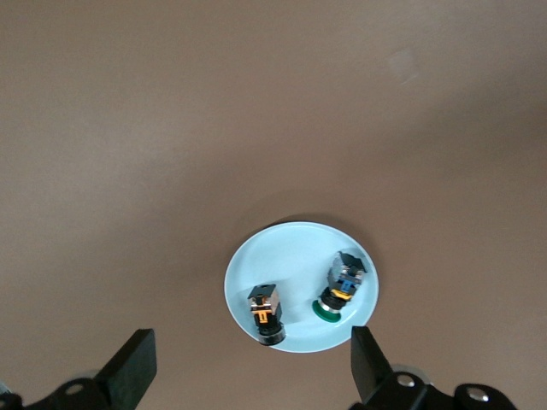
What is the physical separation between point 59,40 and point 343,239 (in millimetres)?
368

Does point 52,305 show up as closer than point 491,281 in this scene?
No

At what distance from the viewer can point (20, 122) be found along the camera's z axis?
367 millimetres

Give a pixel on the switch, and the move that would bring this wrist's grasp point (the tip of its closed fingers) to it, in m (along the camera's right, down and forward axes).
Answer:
[265, 313], offset (-0.003, 0.061, 0.224)

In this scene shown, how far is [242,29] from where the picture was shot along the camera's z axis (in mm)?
324

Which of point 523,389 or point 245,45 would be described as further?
point 523,389

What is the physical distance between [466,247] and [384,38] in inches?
9.90

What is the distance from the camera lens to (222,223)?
0.39 meters

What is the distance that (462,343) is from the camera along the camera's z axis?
43.2cm

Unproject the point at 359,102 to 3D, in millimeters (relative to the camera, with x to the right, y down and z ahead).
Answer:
(85, -109, 340)

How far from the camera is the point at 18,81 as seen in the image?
0.35 metres

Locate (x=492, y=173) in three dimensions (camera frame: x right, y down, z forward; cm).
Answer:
(23.5, -3.8, 35.7)

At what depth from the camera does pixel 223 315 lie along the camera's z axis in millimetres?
438

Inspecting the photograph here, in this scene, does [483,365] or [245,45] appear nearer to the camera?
[245,45]

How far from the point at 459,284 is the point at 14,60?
56.1 centimetres

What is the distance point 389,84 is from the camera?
333 millimetres

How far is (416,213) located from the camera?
37.7 cm

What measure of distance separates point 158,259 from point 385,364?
13.87 inches
